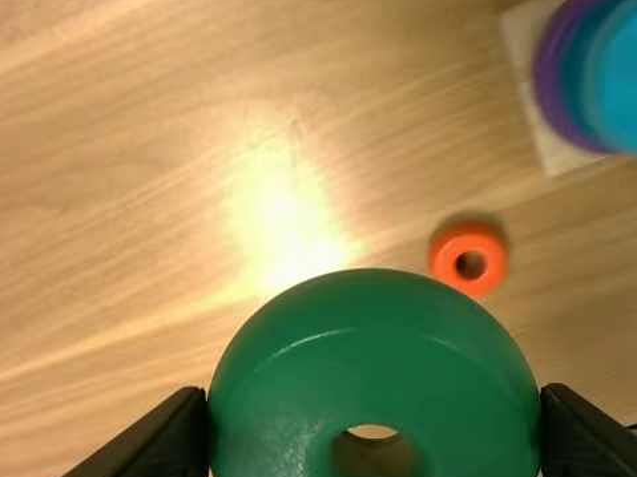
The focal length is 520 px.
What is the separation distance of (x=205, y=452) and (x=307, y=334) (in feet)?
0.099

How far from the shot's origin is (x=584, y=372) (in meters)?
0.313

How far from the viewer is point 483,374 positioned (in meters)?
0.074

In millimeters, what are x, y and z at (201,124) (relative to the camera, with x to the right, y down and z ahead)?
(-62, -61, 282)

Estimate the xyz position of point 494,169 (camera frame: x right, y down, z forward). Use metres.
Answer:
(0.095, -0.037, 0.274)

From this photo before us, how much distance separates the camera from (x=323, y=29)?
258 millimetres

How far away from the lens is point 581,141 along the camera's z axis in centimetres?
21.9

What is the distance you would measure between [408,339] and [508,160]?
22.3cm

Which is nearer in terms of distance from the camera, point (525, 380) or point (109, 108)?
point (525, 380)

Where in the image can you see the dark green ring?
(373, 319)

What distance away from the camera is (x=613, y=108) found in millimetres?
182

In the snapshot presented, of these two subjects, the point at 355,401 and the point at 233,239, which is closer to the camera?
the point at 355,401

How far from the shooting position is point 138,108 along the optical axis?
11.12 inches

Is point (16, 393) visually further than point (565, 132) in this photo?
Yes

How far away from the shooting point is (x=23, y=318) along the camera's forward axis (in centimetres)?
33.9

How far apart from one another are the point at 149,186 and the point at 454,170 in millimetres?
169

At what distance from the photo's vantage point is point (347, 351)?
7.6 cm

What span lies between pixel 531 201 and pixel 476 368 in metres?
0.228
